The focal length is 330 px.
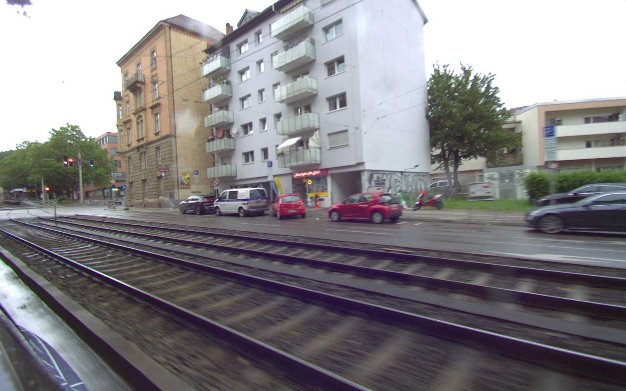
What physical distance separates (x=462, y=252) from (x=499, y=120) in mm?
26126

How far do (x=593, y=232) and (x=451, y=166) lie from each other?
1124 inches

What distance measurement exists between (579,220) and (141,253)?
50.7 feet

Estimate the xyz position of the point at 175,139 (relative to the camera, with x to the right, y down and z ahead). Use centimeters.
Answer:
(-1470, -595, 3605)

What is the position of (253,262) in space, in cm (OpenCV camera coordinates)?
(-170, 206, 1019)

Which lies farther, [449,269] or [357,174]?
[357,174]

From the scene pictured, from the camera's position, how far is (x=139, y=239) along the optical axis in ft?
59.7

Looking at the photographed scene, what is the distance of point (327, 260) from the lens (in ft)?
30.7

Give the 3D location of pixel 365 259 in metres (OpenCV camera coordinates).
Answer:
(1.54, 1.72, 8.77)

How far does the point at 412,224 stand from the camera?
682 inches

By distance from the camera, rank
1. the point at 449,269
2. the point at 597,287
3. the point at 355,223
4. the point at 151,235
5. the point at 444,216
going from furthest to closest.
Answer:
the point at 151,235
the point at 444,216
the point at 355,223
the point at 449,269
the point at 597,287

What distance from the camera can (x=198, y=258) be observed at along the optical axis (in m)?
11.6

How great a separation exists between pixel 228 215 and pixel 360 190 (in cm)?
1170

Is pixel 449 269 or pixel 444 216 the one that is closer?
pixel 449 269

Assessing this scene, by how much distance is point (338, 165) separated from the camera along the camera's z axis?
80.5ft

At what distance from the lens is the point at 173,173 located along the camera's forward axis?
35628mm

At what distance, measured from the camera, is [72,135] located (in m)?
73.8

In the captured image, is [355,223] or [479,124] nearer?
[355,223]

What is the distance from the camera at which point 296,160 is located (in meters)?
25.6

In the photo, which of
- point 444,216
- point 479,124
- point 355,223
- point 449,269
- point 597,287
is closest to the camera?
point 597,287

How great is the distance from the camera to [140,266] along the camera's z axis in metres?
10.3

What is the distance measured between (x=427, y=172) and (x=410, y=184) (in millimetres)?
3747

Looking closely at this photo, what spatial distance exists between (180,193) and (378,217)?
1059 inches
